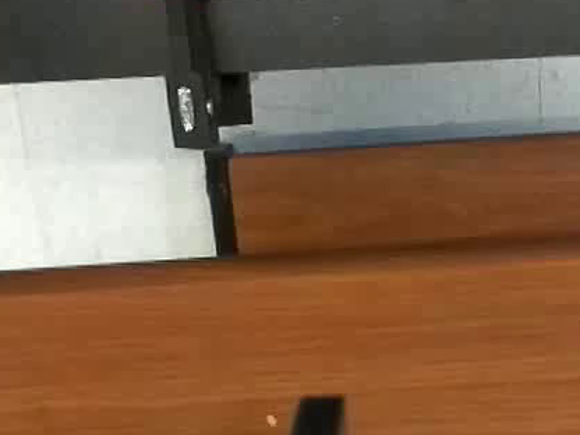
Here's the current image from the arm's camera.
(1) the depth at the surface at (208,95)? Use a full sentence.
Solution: The range from the camera to the surface at (208,95) is 0.492 metres.
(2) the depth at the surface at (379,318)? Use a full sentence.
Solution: The range from the camera to the surface at (379,318) is 0.489 metres.
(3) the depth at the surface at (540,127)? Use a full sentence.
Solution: The range from the camera to the surface at (540,127) is 1.229 metres.
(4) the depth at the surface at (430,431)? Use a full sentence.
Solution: The range from the camera to the surface at (430,431) is 0.500 metres.
